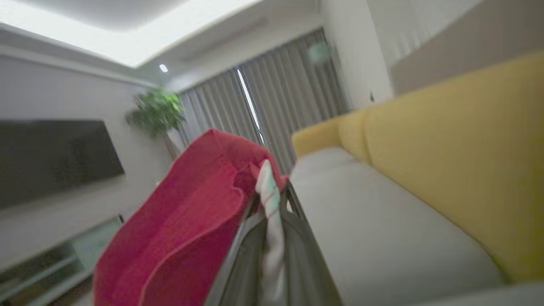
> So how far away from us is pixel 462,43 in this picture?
roughly 747 millimetres
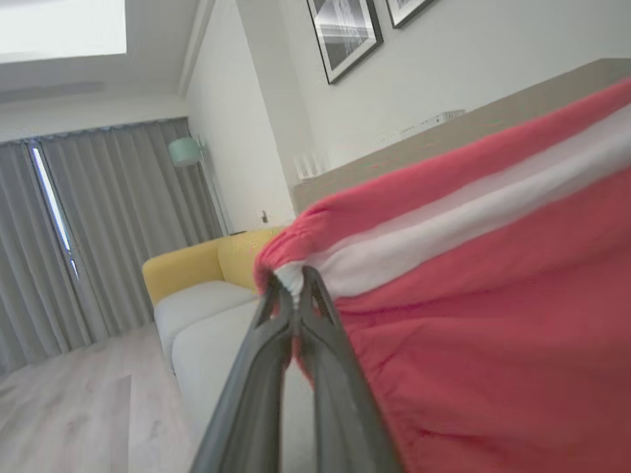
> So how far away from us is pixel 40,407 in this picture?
roughly 1687 millimetres
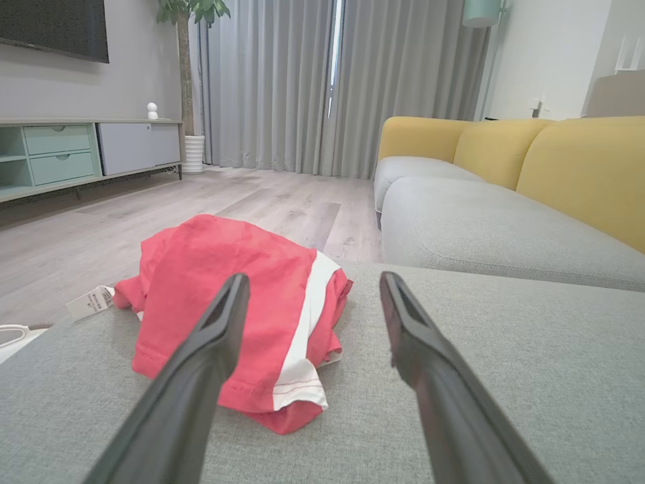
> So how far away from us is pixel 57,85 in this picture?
roughly 1918 millimetres
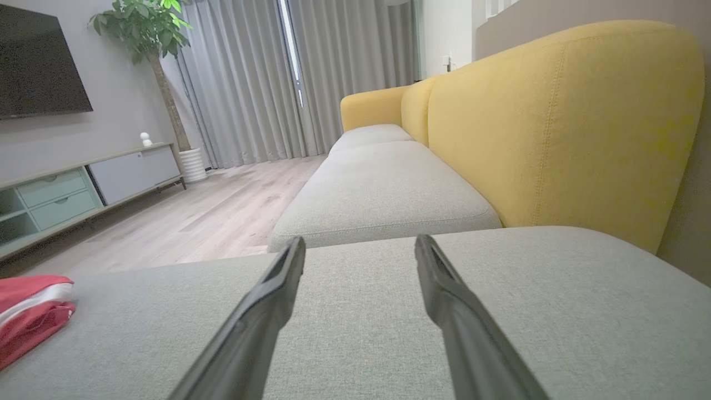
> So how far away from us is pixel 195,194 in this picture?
roughly 2560 millimetres
